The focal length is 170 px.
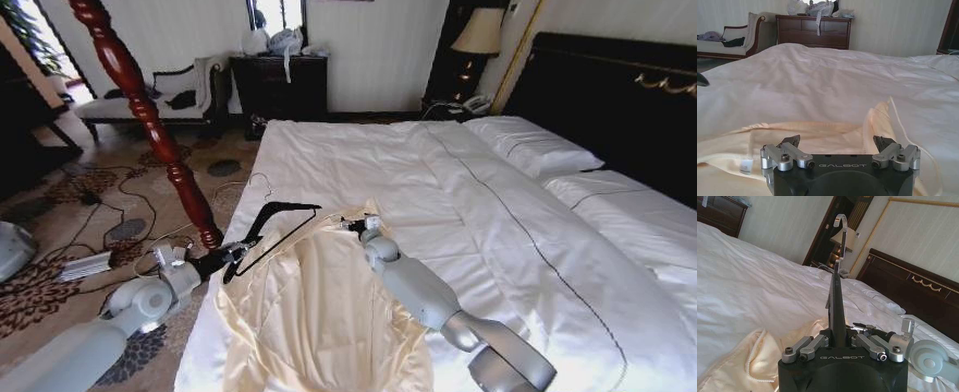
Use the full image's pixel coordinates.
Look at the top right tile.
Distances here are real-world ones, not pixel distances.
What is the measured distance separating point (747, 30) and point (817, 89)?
2.651 metres

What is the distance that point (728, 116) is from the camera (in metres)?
0.372

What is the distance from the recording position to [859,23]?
307.1 centimetres

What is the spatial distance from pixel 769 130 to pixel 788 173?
16.9cm

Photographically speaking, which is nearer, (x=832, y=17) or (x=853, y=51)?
(x=853, y=51)

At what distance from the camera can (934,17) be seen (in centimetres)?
289.1

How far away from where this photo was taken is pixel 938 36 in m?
2.993

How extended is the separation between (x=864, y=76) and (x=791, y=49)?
0.668 metres

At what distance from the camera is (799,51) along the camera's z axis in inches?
46.61

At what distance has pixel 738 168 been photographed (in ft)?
0.725

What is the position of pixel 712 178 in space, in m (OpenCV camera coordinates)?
(-0.149, 0.103, 0.220)

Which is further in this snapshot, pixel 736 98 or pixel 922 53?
pixel 922 53

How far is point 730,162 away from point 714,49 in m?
3.128

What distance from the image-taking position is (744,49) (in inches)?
106.18

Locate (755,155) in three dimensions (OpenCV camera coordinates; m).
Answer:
(-0.096, 0.077, 0.228)

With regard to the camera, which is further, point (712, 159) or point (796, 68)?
point (796, 68)

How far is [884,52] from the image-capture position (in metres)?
3.210
